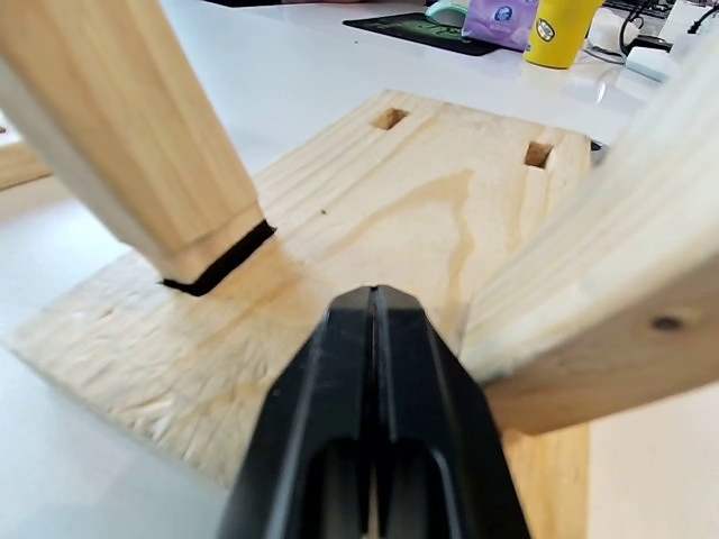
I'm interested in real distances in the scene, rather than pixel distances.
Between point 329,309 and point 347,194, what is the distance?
0.080 metres

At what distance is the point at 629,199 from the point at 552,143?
0.146 m

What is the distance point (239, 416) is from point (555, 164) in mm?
172

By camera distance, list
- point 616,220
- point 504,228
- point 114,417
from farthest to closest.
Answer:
point 504,228 → point 114,417 → point 616,220

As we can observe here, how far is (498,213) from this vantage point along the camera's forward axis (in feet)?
0.454

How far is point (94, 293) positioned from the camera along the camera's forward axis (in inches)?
4.02

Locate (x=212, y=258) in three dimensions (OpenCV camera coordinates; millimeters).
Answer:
(-48, -9, 107)

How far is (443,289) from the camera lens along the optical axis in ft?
0.367

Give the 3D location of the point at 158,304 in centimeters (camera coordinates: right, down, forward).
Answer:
(-6.1, 0.6, 10.1)

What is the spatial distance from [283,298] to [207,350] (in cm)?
2.6

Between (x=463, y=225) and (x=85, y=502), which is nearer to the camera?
(x=85, y=502)

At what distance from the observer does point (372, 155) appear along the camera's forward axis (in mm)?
167

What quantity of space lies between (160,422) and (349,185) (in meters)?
0.111

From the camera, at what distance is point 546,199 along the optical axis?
14.6cm

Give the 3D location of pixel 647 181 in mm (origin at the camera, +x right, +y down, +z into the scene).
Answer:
(45, -17, 54)

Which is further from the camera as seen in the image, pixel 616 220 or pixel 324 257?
pixel 324 257

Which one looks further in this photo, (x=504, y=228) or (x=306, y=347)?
(x=504, y=228)

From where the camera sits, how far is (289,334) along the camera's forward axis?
0.319 ft

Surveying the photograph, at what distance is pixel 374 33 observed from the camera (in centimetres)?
45.2

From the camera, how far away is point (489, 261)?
0.121 m

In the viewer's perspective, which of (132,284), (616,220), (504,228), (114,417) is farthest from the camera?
(504,228)

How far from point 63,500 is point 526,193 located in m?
0.180

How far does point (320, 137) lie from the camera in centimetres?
17.8
